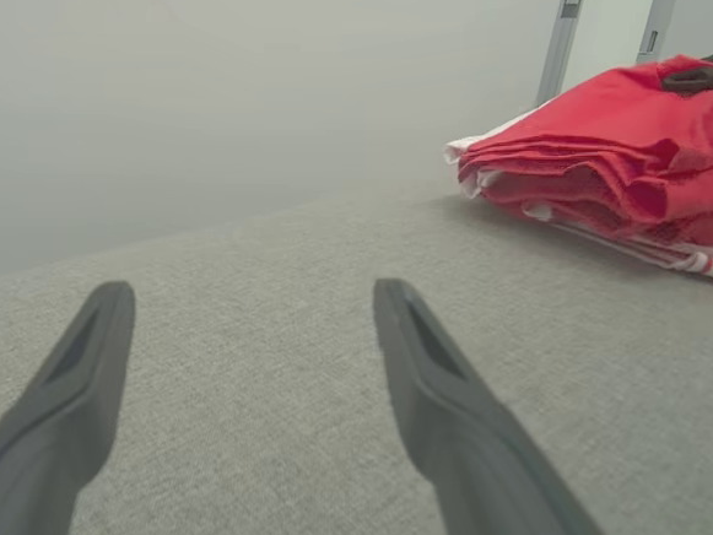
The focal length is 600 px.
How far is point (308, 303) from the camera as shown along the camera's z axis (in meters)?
0.268

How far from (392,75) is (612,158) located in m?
0.481

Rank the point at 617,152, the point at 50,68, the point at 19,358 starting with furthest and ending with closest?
1. the point at 50,68
2. the point at 617,152
3. the point at 19,358

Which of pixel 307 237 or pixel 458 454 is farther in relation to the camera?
pixel 307 237

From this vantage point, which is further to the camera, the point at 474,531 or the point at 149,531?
the point at 149,531

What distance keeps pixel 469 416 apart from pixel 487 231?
307mm

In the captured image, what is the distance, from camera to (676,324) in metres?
0.291

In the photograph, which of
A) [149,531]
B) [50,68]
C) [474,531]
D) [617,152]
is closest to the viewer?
[474,531]

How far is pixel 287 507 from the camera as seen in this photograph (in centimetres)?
16.7

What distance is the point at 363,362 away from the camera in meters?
0.231

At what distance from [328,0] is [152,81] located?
22.3 centimetres

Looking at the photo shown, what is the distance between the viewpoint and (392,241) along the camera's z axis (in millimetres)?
346

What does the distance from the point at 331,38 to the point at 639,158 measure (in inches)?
17.17

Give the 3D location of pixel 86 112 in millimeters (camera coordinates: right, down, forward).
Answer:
(-241, -138, 508)

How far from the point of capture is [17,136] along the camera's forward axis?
47.3 centimetres

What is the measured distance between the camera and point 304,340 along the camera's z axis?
241 millimetres

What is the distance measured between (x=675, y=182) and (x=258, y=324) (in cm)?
21.1

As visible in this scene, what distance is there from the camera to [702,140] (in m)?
0.309

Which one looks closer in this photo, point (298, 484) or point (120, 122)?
point (298, 484)

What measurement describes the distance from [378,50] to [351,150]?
0.125 m

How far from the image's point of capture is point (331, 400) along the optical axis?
0.208 metres

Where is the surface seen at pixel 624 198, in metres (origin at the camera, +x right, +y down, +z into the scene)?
(0.130, -0.035, 0.320)

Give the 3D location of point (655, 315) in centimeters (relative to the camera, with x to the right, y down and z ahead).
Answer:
(13.3, 2.1, 29.8)
